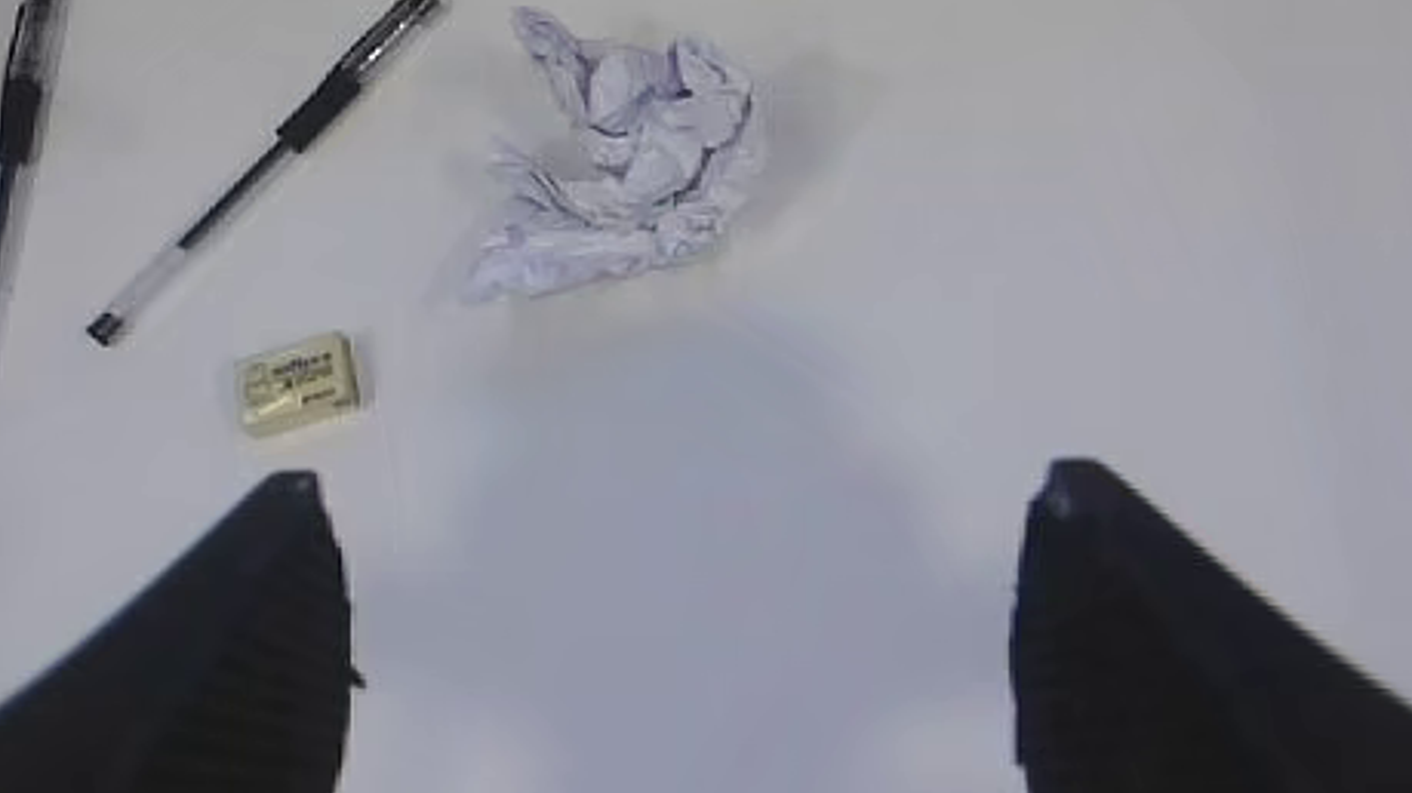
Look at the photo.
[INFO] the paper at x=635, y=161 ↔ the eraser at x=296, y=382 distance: 4.6 inches
